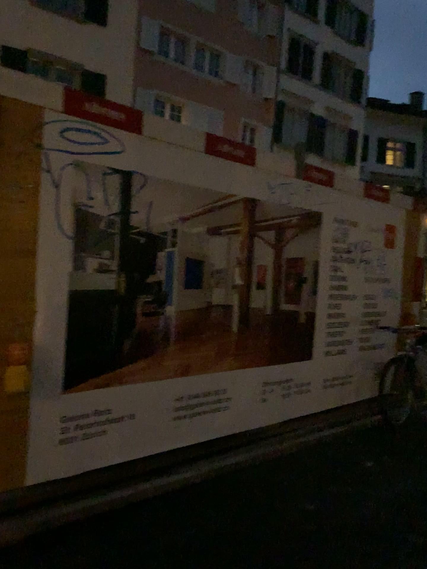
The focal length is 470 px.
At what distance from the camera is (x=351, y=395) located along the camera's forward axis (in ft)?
15.4

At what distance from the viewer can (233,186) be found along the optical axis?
3354mm

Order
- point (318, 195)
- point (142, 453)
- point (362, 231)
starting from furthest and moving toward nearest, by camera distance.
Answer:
point (362, 231) → point (318, 195) → point (142, 453)

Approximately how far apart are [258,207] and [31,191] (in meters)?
1.71

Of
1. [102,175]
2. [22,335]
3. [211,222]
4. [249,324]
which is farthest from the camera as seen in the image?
[249,324]

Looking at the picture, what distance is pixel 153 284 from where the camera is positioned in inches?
118

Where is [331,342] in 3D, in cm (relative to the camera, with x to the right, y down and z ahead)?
(109, 59, 434)

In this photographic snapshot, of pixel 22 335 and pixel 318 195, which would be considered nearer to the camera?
pixel 22 335

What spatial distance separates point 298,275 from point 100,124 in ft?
6.68

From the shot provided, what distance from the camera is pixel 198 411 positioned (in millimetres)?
3293

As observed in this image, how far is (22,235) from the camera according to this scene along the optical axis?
245 cm

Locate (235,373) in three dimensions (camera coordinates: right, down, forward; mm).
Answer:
(171, 704, 3498)

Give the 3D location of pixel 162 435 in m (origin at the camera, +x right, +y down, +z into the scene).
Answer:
(-0.33, 1.02, 3.07)

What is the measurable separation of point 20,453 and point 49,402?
29cm

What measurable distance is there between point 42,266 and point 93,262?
309 mm

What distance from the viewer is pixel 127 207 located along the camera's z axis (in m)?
2.84

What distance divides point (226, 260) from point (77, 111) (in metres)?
1.41

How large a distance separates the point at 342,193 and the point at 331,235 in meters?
0.38

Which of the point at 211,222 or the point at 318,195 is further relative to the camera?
the point at 318,195

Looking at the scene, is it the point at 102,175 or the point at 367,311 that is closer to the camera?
the point at 102,175

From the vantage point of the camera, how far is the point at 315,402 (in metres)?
4.24

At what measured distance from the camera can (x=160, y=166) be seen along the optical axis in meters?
2.95

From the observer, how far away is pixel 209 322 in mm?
3283
